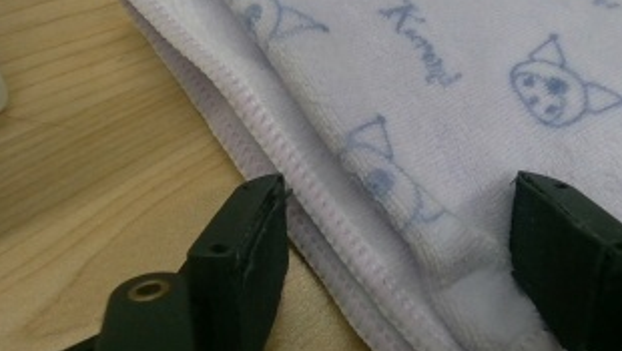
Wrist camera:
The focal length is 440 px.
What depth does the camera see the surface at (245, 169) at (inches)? The estimated depth of the surface at (245, 169) from the camera is 4.3 inches.
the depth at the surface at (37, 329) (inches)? The surface at (37, 329) sits 3.8 inches from the camera.
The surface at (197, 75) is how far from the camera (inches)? Along the camera's viewing axis, the surface at (197, 75) is 4.4 inches out.
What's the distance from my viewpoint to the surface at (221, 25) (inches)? The camera is separated from the surface at (221, 25) by 4.0 inches.
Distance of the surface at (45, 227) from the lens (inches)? Measured from the camera, the surface at (45, 227) is 4.3 inches away.
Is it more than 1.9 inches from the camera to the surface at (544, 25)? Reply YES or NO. YES
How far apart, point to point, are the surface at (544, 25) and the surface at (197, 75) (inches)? The estimated distance from the surface at (197, 75) to the surface at (544, 25) is 3.4 inches.
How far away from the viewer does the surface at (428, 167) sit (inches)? The distance from the camera to the surface at (428, 167) is 3.3 inches.
